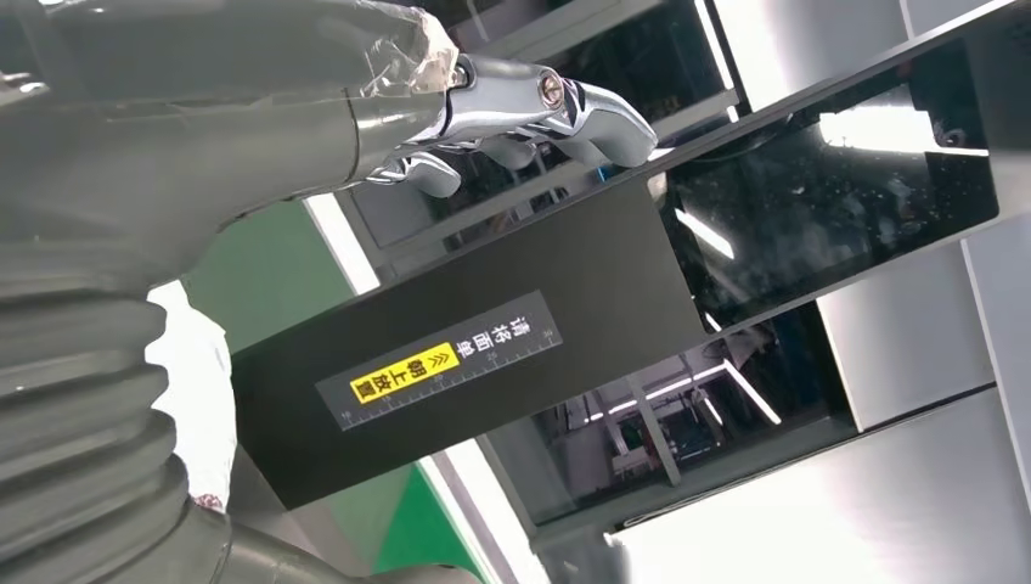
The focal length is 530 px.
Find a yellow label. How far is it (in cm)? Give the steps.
Position in the image: (413, 370)
Edges: (355, 393), (455, 352)
Apparent size = √((455 − 355)² + (393 − 352)²) = 108 px
Real size ≈ 9.3 cm
Distance from the camera = focal length × real size / apparent size = 530 × 9.3 / 108 = 45.6 cm
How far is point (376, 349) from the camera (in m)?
0.423
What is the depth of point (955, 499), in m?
2.710
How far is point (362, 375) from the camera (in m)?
0.430
